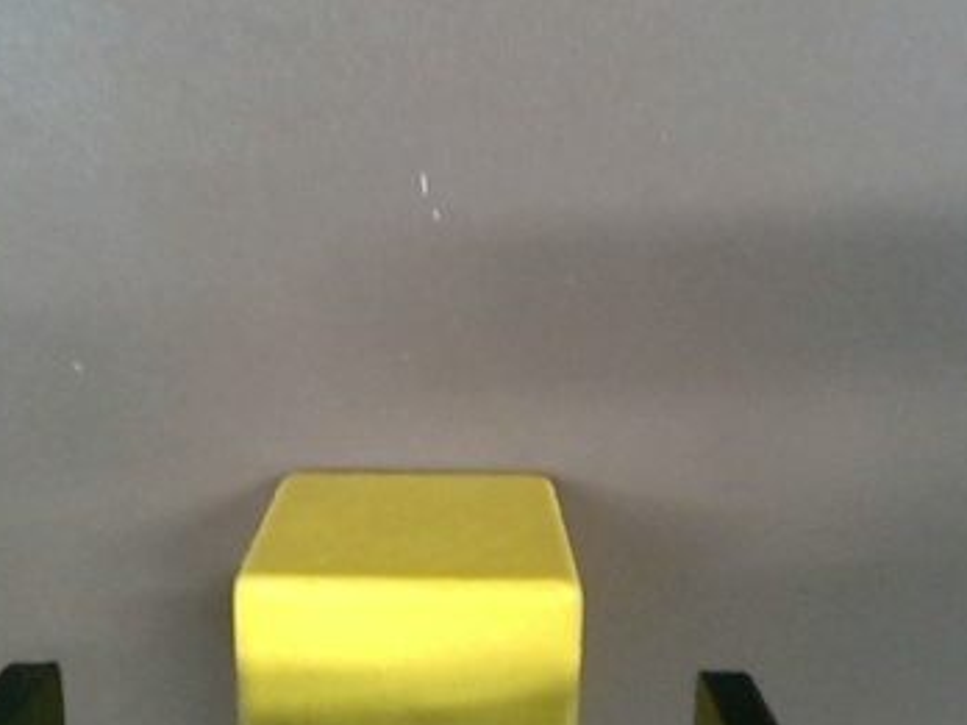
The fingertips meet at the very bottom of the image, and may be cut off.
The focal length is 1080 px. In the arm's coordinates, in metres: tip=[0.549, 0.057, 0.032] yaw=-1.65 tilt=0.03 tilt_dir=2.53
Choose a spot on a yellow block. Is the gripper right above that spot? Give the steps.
Yellow block: at (407, 601)
Spot straight below the gripper: (389, 698)
Offset right in the image ≈ 0.004 m
Offset up in the image ≈ 0.020 m
Image right, in the arm's axes = (cos(yaw), sin(yaw)) = (cos(-1.65), sin(-1.65)) = (-0.079, -0.997)
Image up, in the arm's axes = (-sin(yaw), cos(yaw)) = (0.997, -0.079)
Move = offset right × image right + offset up × image up = 0.004 × (-0.079, -0.997) + 0.020 × (0.997, -0.079) = (0.020, -0.006) m
Target = tip + move = (0.549, 0.057) + (0.020, -0.006) = (0.569, 0.051) m
Distance to move = √(0.020² + (-0.006)²) = 0.021 m
Lined up (within 0.02 m)? 0.021 ≥ 0.02, so no
